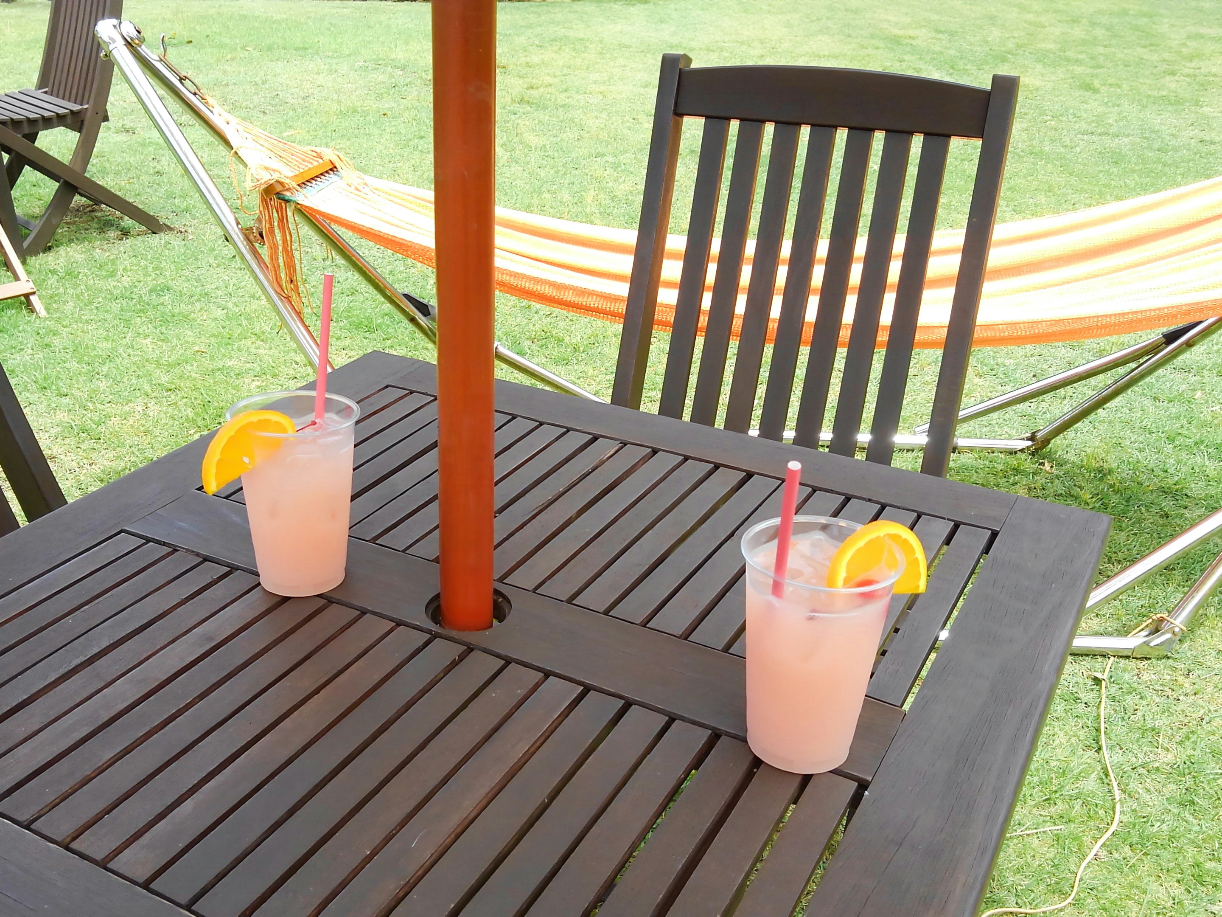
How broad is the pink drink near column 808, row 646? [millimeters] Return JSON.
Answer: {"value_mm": 75}
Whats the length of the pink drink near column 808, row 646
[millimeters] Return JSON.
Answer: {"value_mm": 142}
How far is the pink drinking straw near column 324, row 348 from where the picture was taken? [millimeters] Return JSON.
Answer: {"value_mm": 977}
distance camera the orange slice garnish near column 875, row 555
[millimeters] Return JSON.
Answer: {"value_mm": 836}
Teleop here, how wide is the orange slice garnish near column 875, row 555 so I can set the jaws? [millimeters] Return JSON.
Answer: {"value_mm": 51}
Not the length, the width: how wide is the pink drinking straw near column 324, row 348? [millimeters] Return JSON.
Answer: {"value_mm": 6}
